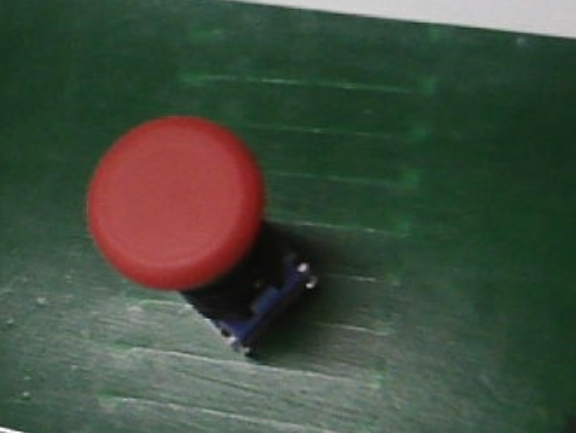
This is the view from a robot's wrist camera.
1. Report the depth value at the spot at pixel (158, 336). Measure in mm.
Roughly 245 millimeters from the viewpoint.
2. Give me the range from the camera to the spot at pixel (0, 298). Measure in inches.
10.1 inches or so.
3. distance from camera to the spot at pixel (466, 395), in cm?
Maybe 22.8 centimeters.
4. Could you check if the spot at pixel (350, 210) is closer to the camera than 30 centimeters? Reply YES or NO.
YES
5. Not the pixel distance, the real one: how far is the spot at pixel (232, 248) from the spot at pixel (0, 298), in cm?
Around 11.8 centimeters.
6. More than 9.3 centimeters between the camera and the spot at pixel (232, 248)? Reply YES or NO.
YES
